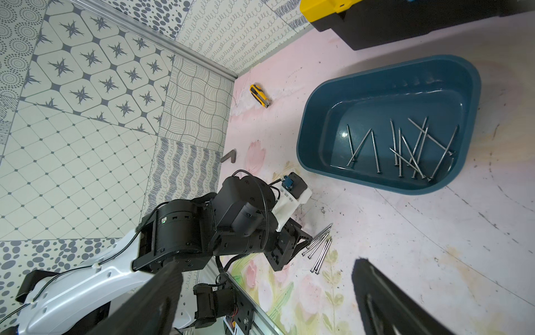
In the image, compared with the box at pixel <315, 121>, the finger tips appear lower.
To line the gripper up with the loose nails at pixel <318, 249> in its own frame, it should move 10.8 cm right and 23.1 cm down.
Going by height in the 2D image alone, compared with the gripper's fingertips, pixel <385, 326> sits lower.
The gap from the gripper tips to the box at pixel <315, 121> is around 35.2 cm.
